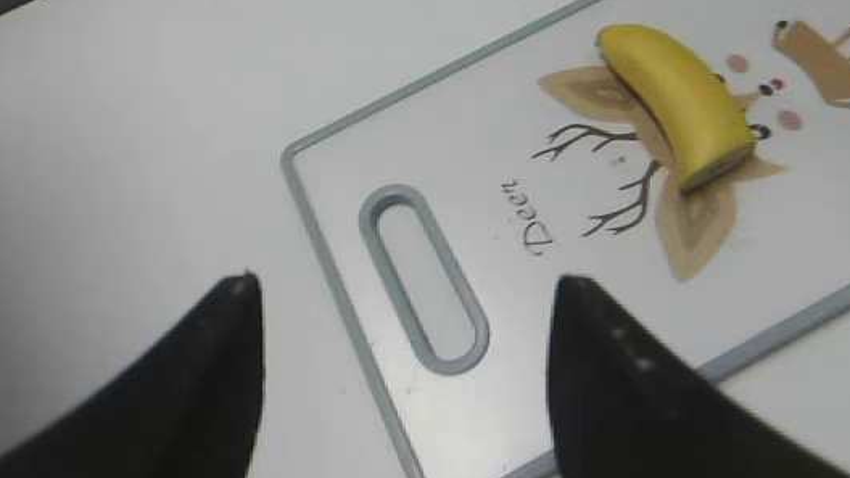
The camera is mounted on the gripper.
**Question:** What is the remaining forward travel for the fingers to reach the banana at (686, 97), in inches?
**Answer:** Around 11.3 inches to go.

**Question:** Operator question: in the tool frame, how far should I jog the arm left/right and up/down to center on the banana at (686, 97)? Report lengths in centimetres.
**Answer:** Go 14.8 centimetres right and 5.7 centimetres down.

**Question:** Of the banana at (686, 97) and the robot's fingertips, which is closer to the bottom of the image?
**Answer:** The robot's fingertips are nearer the bottom of the image than the banana at (686, 97).

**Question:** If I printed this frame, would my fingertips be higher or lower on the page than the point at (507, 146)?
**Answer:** The fingertips are lower in the frame.

